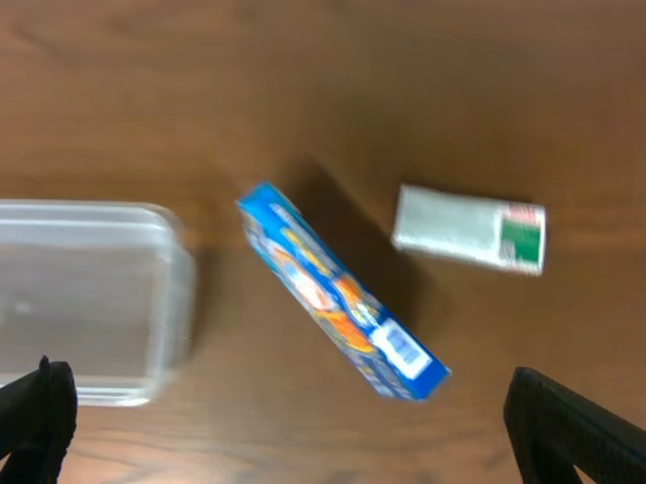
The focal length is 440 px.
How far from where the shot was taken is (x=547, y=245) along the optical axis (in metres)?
0.393

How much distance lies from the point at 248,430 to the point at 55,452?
0.284 m

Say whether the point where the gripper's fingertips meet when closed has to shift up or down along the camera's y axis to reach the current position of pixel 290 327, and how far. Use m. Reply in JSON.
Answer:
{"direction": "down", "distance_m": 0.038}

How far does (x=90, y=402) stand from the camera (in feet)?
1.133

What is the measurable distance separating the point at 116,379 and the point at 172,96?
0.269m

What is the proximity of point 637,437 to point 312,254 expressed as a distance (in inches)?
8.49

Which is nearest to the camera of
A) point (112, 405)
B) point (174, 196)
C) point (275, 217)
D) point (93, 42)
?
point (275, 217)

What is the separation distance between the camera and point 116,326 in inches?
14.34

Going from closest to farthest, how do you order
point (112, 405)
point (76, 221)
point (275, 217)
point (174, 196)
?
point (275, 217)
point (76, 221)
point (112, 405)
point (174, 196)

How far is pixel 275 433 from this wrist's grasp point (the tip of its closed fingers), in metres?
0.281

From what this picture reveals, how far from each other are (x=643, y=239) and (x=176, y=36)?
18.77 inches

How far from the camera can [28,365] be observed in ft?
1.162

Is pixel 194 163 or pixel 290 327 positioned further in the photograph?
pixel 194 163

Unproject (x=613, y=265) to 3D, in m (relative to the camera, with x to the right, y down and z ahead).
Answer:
(0.246, 0.020, 0.390)

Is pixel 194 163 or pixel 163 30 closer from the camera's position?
pixel 194 163

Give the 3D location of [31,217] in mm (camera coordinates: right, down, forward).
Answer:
(-221, -19, 313)

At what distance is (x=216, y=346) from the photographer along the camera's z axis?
363 millimetres

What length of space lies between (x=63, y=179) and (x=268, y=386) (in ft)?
0.892

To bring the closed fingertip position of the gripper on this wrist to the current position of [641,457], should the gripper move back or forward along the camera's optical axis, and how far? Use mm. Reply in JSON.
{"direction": "back", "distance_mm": 30}

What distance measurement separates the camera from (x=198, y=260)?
0.380 metres

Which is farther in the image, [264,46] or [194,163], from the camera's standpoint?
[264,46]

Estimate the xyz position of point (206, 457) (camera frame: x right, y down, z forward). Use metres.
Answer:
(-0.093, 0.173, 0.342)

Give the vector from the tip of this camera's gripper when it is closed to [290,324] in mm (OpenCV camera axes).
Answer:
(-21, 35, 274)

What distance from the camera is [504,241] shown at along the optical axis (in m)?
0.364

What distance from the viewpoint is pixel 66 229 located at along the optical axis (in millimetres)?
368

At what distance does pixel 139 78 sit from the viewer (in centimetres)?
42.3
